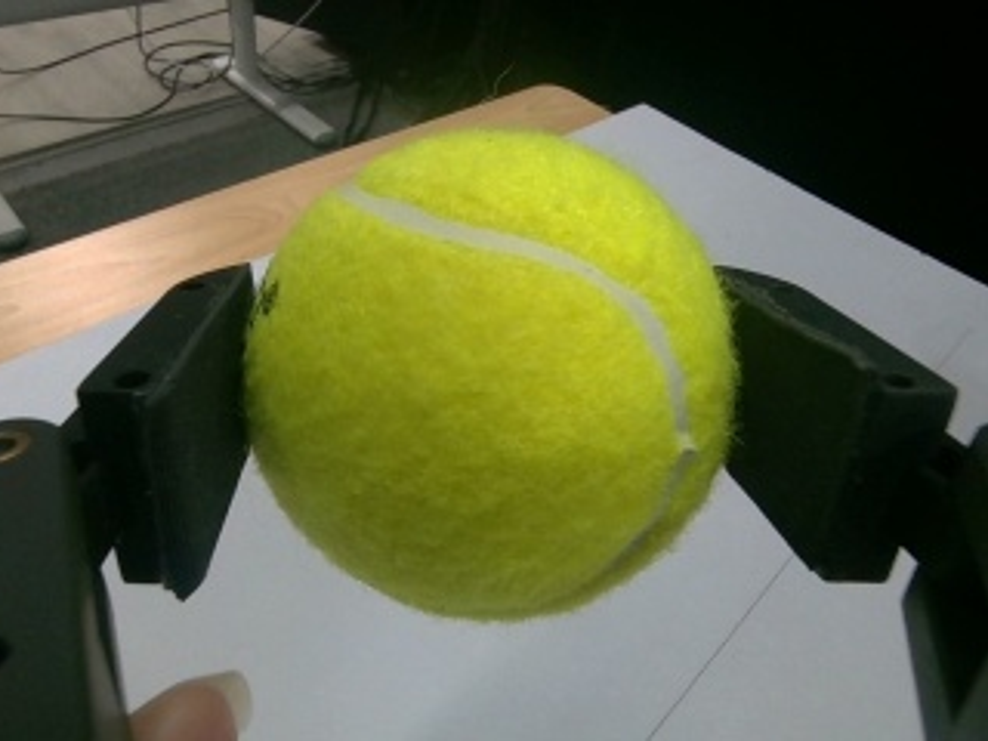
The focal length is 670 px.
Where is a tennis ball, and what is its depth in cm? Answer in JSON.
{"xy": [492, 362], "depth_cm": 5.9}
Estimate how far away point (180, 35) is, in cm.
215.0
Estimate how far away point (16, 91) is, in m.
1.796
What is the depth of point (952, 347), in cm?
41.1
